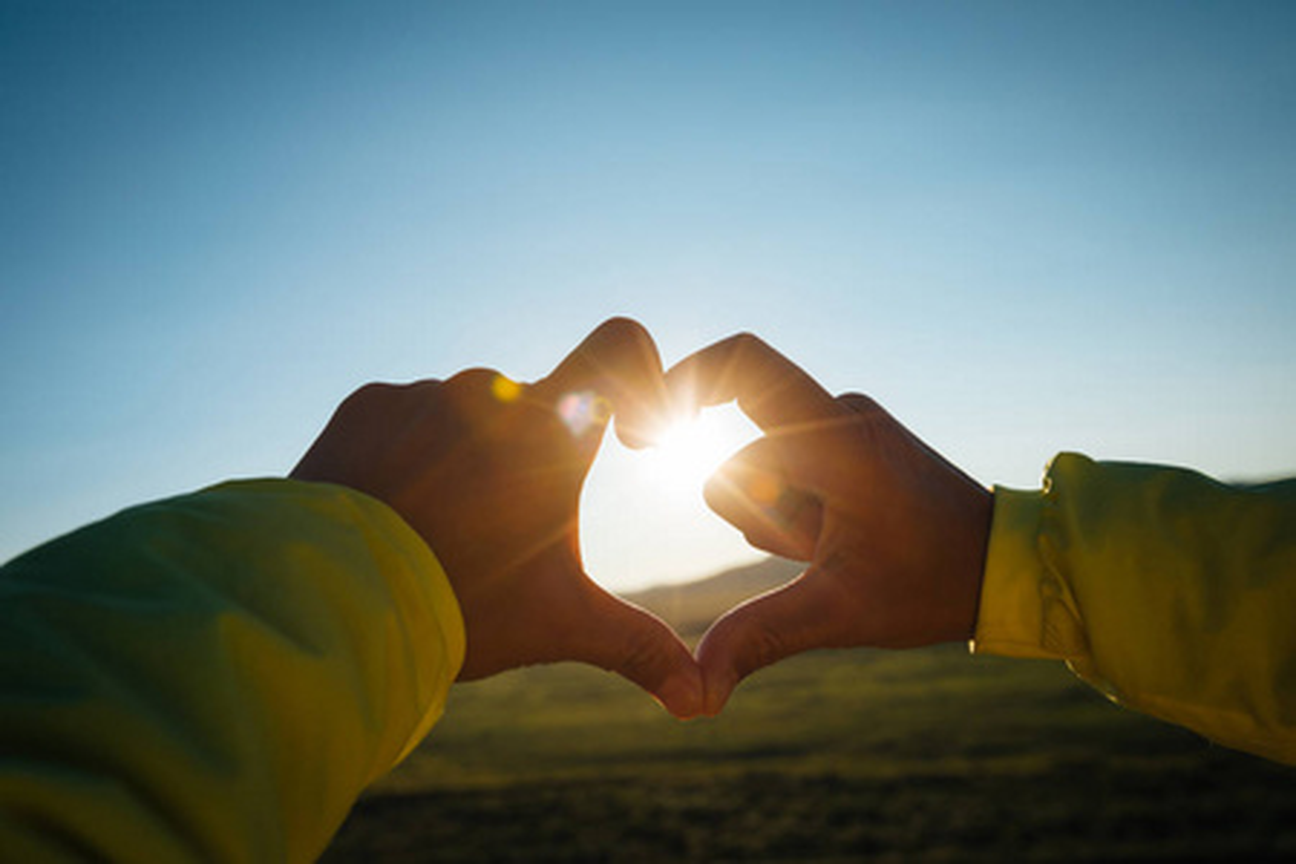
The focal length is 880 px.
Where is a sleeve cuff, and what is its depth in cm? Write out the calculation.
Pixel: (1023, 588)
Opposite edges: (1009, 491), (1032, 655)
Span in the image = sqrt((1032 - 1009)^2 + (655 - 491)^2) = 166 px
Real span: about 7.5 cm
Depth = focal length * real span / span in the image = 880 * 7.5 / 166 = 39.8 cm
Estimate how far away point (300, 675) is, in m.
0.218
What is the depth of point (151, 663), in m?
0.199
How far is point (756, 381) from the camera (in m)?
0.505
